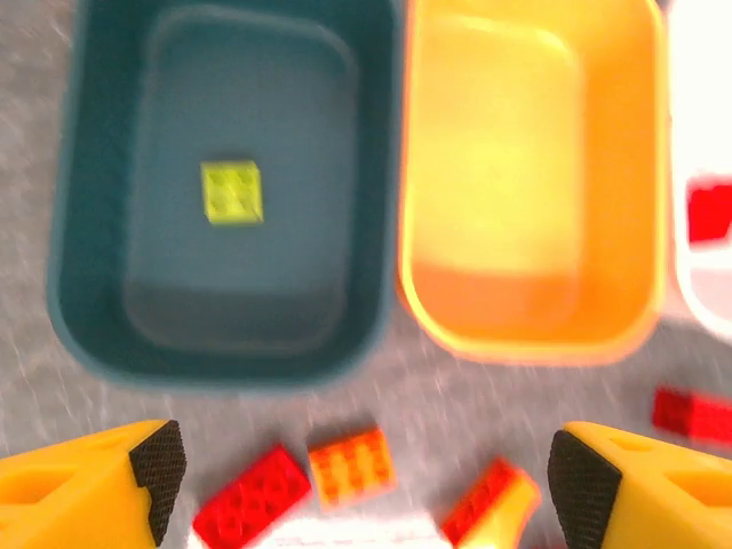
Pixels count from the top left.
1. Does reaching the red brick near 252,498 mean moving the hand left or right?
Left, judging by the image.
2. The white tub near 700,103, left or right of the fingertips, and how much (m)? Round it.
About 0.26 m to the right, I think.
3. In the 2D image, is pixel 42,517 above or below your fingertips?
In the 2D image, pixel 42,517 is below the fingertips.
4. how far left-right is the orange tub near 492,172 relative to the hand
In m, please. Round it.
Estimate: 0.09 m to the right.
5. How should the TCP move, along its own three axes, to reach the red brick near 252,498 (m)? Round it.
The gripper should go 0.07 m to the left, 0.16 m down and 0.11 m forward.
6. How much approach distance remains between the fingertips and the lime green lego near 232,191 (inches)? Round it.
The lime green lego near 232,191: 7 in.
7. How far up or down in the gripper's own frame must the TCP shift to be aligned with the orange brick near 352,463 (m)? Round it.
Shift 0.15 m down.
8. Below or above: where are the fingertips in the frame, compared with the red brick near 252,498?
The fingertips appear above the red brick near 252,498 in the frame.
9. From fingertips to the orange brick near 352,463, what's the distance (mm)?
About 195 mm from the orange brick near 352,463.
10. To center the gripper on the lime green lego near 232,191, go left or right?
Pretty sure it's left.
